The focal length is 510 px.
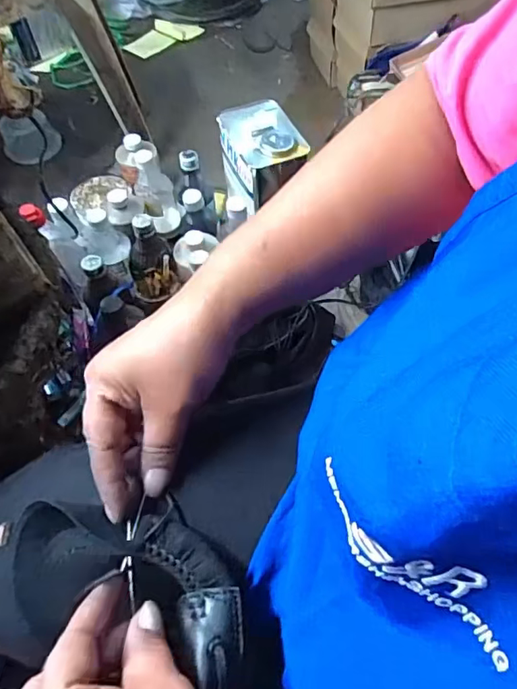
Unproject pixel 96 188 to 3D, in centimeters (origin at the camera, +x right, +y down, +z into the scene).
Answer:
(-29.3, -29.0, 95.2)

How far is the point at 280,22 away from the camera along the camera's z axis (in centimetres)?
142.3

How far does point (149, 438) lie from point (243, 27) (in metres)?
1.440

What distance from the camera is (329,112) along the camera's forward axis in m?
1.151

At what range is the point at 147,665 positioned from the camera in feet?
0.808

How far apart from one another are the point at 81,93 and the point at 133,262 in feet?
2.183

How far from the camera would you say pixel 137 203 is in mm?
867

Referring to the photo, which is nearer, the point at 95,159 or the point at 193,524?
the point at 193,524

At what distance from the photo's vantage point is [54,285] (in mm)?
604

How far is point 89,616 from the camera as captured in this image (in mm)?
264

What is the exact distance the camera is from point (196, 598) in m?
0.291

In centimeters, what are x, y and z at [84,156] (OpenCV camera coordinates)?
(-37.1, -41.2, 112.0)

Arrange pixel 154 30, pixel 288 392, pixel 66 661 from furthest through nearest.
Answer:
pixel 154 30, pixel 288 392, pixel 66 661

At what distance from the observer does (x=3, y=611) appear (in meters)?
0.333

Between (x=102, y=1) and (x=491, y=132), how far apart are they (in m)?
1.520

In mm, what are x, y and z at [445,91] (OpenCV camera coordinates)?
(100, -136, 256)

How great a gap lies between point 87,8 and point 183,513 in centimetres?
89.0

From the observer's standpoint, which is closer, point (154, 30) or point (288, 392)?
point (288, 392)

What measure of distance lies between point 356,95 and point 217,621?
3.288 ft

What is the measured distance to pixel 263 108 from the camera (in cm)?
83.1

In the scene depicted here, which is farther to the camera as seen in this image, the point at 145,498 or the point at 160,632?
the point at 145,498

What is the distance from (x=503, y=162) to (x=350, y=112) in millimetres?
848

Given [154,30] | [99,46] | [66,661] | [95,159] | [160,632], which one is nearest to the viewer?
[66,661]
